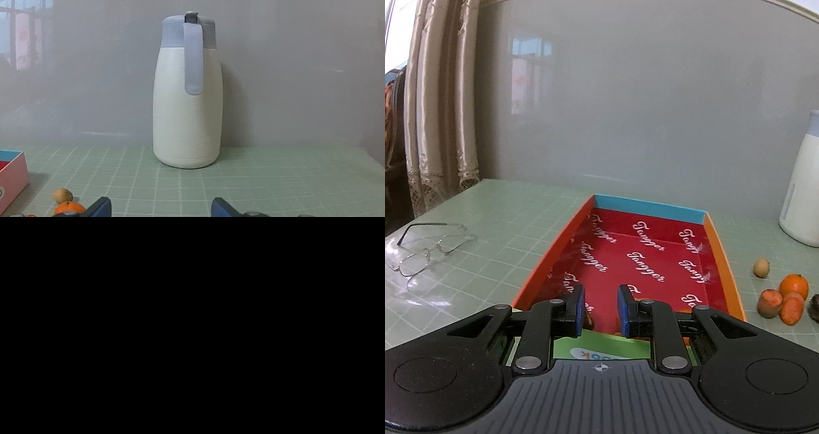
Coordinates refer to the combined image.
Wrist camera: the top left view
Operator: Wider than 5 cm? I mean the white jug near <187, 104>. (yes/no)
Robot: yes
